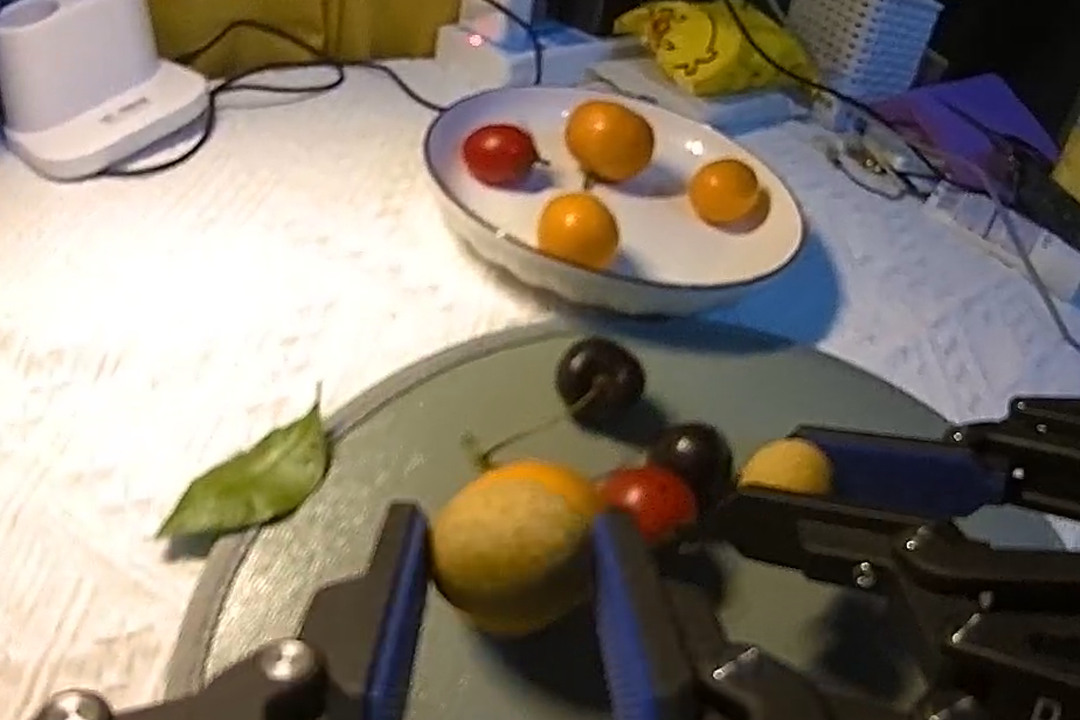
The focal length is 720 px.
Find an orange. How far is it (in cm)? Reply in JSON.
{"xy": [610, 136], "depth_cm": 32.1}
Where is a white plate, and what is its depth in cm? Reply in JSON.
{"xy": [700, 257], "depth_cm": 31.3}
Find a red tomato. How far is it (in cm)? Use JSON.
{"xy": [656, 495], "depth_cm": 18.3}
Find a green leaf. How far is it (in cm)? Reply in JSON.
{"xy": [278, 473], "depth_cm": 19.5}
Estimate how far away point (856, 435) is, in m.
0.16
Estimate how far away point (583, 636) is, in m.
0.18
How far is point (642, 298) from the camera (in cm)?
25.6
